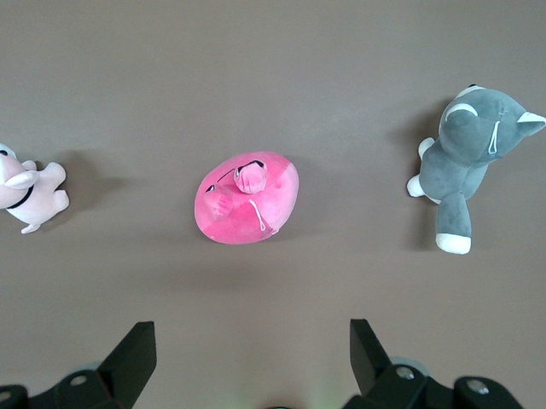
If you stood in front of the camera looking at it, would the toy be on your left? no
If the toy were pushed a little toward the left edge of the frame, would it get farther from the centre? yes
